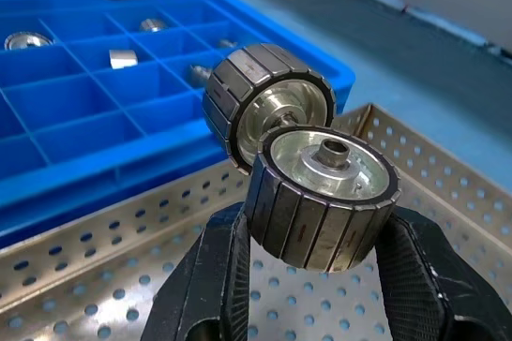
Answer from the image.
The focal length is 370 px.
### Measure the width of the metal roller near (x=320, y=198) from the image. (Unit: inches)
~1.3 inches.

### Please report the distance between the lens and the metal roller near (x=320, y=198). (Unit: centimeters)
~7.7 centimeters.

